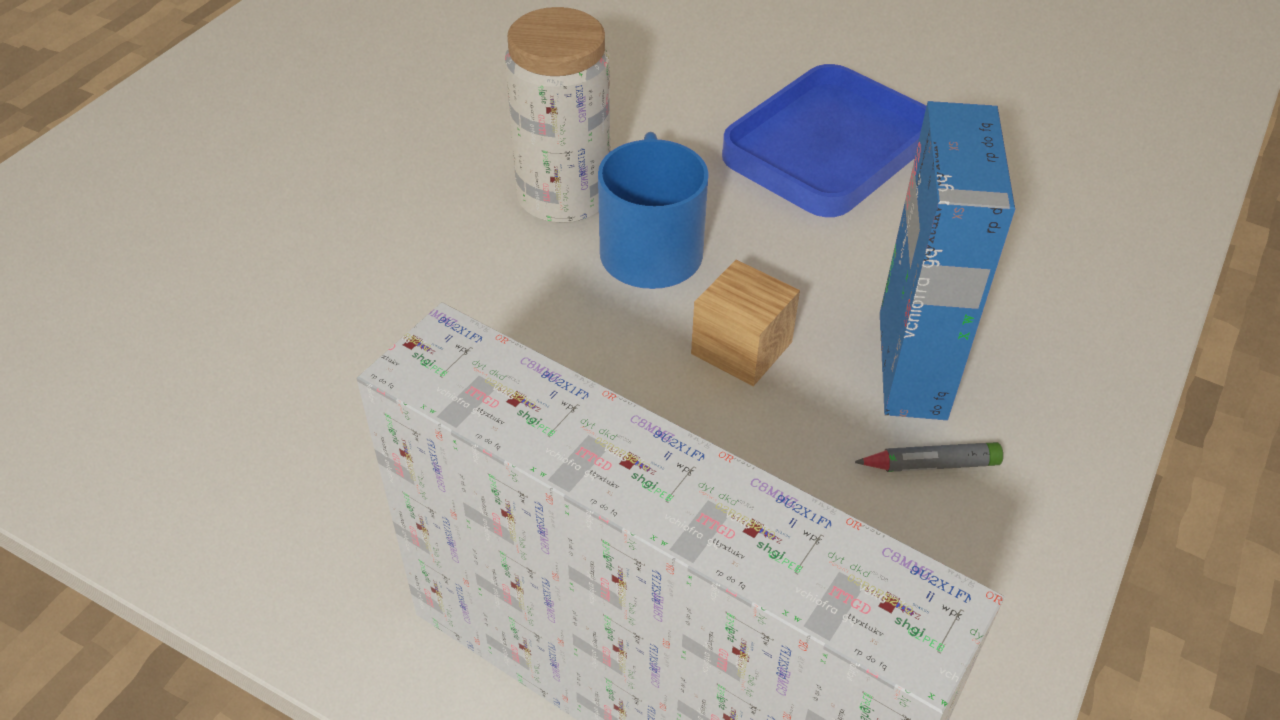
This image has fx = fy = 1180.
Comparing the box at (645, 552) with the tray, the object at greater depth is the tray.
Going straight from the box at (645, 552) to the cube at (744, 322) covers 0.322 m.
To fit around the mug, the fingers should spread 0.075 m.
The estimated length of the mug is 0.115 m.
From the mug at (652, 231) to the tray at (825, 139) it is 0.237 m.
